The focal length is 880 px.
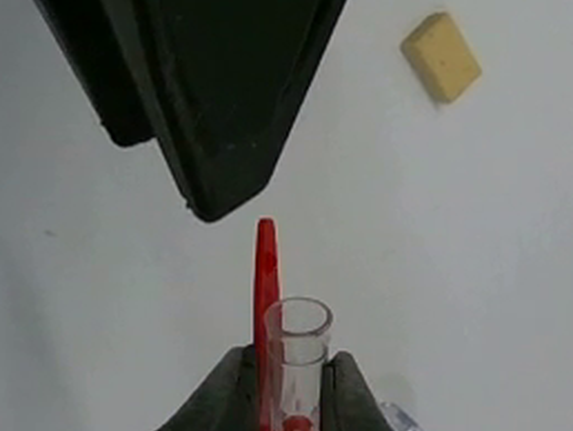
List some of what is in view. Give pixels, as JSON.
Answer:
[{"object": "clear cap", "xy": [300, 327]}]

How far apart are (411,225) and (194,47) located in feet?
0.938

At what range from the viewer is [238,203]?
0.136m

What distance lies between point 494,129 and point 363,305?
0.340 ft

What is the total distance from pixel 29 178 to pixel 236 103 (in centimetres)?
20.6

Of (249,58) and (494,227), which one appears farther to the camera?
(494,227)

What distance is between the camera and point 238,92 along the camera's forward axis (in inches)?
4.93

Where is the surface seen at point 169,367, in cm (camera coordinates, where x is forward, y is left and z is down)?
(35.0, 4.7, 6.1)

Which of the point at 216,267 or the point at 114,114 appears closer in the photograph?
the point at 114,114

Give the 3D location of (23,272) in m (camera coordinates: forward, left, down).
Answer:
(0.318, 0.095, 0.021)

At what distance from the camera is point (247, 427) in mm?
124

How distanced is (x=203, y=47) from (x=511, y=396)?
0.364m

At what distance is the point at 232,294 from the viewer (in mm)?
358

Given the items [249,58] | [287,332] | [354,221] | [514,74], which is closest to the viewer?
[249,58]

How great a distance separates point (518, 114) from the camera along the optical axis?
0.412m

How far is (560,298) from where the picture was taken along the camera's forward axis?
1.457ft

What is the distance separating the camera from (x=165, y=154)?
131 mm

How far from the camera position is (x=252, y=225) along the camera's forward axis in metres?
0.357
